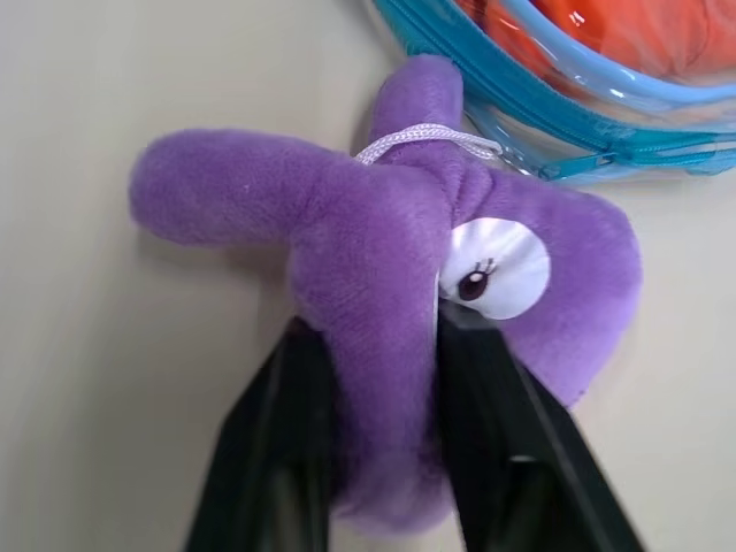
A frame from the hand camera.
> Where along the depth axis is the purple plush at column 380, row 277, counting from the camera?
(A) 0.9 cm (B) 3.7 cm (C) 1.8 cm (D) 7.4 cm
(D)
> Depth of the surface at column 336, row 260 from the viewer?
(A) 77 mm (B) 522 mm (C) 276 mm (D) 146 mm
(A)
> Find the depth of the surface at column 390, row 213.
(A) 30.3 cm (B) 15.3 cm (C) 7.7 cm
(C)
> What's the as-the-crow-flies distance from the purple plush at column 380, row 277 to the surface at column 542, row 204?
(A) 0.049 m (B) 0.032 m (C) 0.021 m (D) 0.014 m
(A)
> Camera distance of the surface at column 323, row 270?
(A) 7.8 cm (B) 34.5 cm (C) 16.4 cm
(A)
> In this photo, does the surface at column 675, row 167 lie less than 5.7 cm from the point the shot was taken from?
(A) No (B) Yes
(A)
